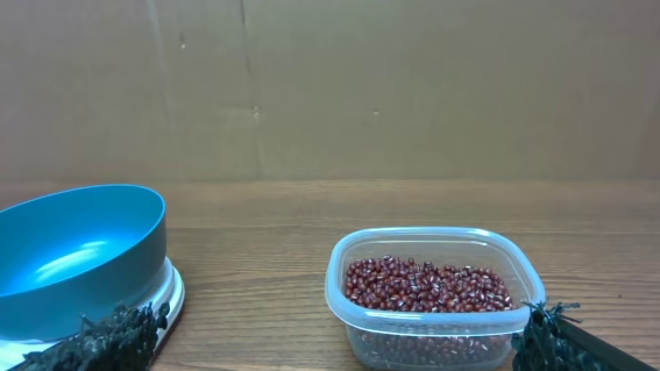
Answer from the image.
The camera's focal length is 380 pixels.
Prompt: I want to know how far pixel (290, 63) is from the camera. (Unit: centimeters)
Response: 56.9 centimeters.

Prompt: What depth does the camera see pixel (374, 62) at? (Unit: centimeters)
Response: 55.5 centimeters.

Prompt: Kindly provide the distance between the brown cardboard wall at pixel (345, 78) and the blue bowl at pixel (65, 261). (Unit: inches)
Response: 16.4 inches.

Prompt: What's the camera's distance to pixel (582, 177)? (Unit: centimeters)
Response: 59.2 centimeters.

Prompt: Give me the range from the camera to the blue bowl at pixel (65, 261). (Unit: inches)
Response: 14.7 inches.

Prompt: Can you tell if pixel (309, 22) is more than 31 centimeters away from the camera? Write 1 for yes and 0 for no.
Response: 1

